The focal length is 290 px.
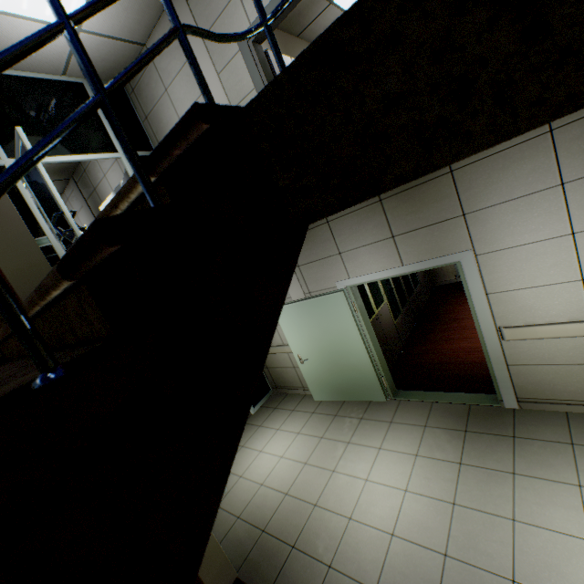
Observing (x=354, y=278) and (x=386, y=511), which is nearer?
(x=386, y=511)

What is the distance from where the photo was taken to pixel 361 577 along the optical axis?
275 cm

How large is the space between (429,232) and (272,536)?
4.09 m

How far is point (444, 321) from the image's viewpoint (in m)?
6.50

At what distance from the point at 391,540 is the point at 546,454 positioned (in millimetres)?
1870

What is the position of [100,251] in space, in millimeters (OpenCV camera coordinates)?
(-278, -59, 425)

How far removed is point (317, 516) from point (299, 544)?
13.1 inches

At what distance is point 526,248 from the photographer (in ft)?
9.98

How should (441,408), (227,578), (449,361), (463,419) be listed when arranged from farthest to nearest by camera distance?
(449,361)
(441,408)
(463,419)
(227,578)

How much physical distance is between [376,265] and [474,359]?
258cm

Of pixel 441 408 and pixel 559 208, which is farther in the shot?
pixel 441 408

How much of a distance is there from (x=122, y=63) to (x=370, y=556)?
764 centimetres

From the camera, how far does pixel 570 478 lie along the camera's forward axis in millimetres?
2803

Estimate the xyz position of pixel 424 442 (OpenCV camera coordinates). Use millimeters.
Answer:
(1744, 1972, 3836)

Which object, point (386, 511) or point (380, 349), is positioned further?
point (380, 349)

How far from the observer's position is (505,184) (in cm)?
292

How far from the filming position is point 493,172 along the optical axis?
116 inches

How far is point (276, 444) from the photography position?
4.96 m

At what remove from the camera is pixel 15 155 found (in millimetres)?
3801

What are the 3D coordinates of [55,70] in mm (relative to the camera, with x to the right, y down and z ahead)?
(-3624, -3386, 4469)

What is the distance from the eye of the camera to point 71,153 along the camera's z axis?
4.55 meters

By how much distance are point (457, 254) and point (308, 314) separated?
93.5 inches

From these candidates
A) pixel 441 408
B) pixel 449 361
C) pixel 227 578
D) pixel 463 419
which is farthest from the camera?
pixel 449 361
